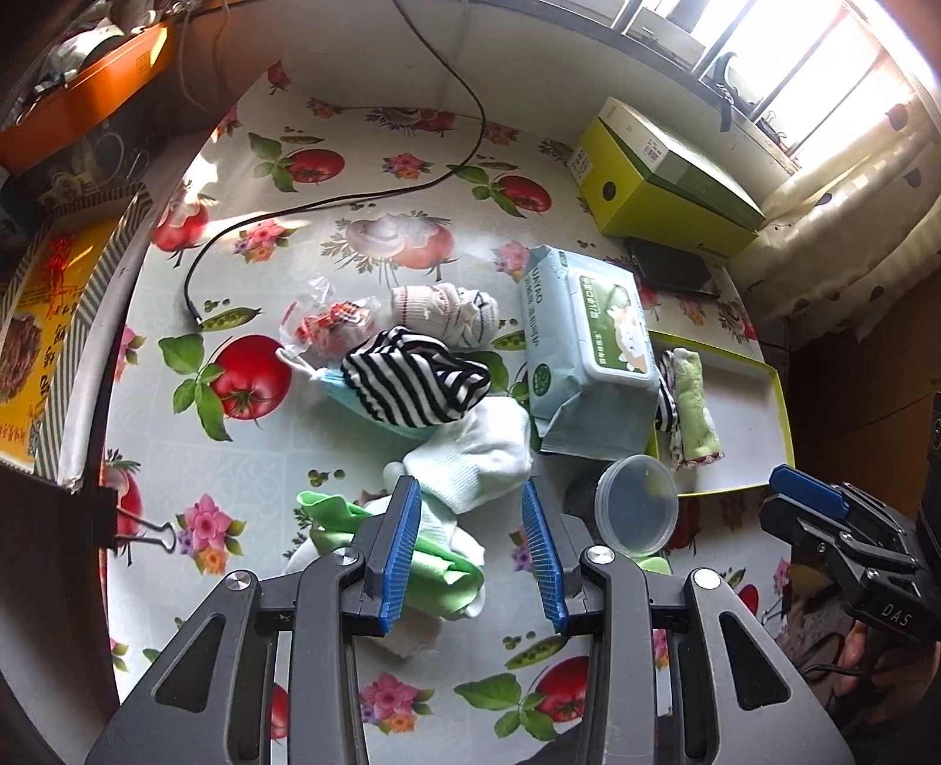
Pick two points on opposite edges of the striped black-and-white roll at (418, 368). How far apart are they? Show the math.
Actual size ~ 6.0 cm
Edge pixels: (389, 422), (435, 339)
Size in the image = sqrt((435 - 389)**2 + (422 - 339)**2) = 95 px
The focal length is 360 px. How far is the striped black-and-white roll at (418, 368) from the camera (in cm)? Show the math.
Depth = focal length * actual size / size in the image = 360 * 6.0 / 95 = 22.7 cm
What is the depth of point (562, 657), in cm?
22.3
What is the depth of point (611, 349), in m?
0.241
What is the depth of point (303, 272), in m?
0.273
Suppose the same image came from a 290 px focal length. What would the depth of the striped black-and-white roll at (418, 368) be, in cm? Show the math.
Depth = focal length * actual size / size in the image = 290 * 6.0 / 95 = 18.3 cm
